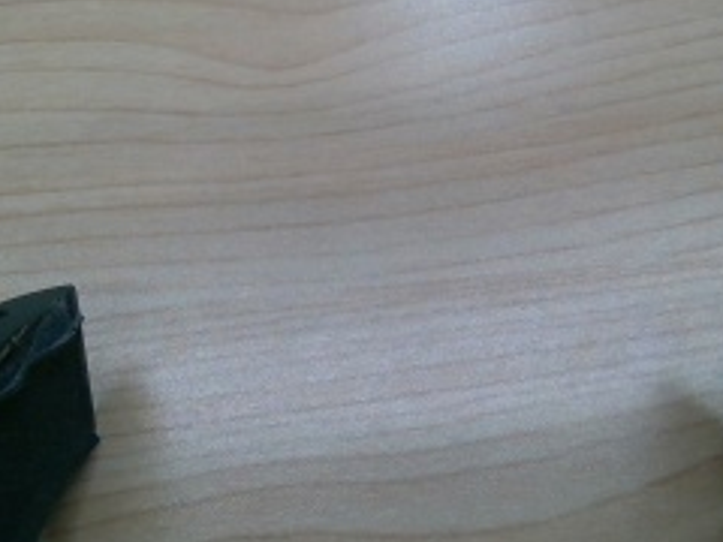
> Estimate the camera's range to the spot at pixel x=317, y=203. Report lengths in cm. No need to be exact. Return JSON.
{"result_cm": 12}
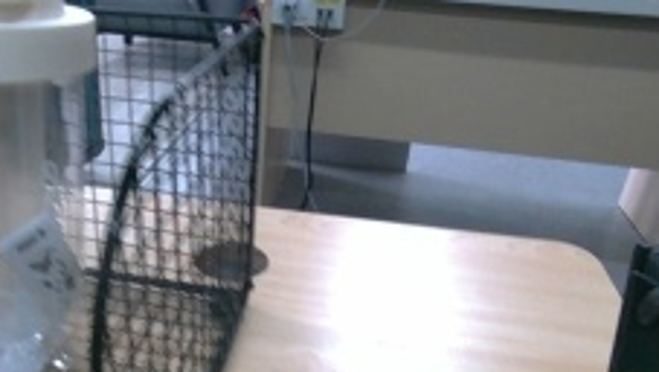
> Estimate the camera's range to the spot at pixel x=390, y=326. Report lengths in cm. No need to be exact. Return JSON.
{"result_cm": 37}
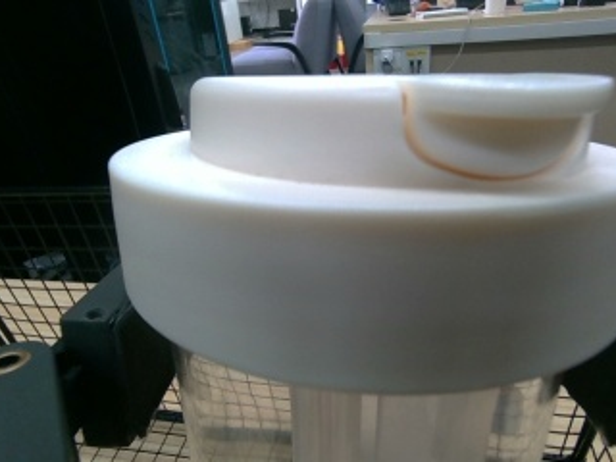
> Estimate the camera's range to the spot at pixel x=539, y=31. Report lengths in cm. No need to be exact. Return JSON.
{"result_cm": 115}
